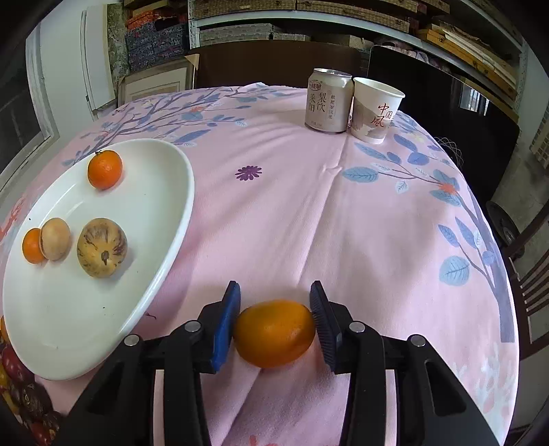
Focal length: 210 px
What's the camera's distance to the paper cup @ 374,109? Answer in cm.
21.4
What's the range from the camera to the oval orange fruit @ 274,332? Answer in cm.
8.6
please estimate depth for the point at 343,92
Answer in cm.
21.9
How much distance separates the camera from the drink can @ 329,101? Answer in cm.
23.0
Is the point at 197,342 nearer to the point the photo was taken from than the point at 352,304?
yes
